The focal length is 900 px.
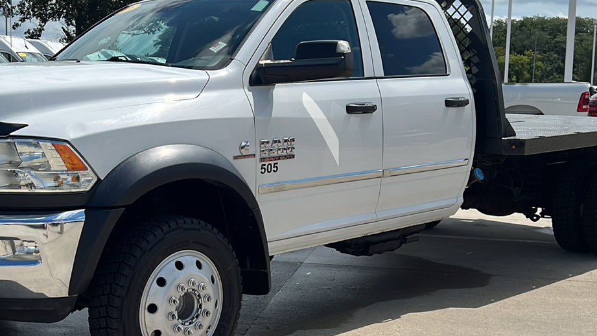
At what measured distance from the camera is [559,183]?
7746 millimetres

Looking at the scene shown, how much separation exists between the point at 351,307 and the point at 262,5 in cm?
214

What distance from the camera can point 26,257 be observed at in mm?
3686

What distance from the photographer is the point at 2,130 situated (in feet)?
12.1

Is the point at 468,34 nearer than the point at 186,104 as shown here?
No

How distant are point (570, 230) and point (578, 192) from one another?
0.34 metres

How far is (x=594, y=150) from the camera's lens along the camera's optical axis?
7.86m

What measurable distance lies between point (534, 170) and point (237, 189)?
391cm

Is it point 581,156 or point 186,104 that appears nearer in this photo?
point 186,104

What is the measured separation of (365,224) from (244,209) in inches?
46.2

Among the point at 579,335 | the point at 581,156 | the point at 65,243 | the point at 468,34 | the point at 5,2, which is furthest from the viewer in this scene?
the point at 5,2

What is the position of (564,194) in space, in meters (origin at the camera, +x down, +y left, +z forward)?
(0.23, -2.24, 7.76)

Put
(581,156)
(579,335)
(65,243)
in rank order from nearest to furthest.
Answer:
(65,243) → (579,335) → (581,156)

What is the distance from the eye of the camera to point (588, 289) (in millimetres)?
6656

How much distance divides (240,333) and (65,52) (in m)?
2.02

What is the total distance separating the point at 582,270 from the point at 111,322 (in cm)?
469

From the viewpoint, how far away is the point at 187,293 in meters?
4.20

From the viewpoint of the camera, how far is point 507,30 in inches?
1611

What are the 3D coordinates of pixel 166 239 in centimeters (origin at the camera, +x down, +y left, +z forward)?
(32, 59, 402)

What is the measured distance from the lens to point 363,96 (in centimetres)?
527

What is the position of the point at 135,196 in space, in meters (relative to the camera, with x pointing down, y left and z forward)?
(0.13, 0.71, 3.89)

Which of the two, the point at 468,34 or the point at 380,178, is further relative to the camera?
the point at 468,34

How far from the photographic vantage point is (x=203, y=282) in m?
4.25
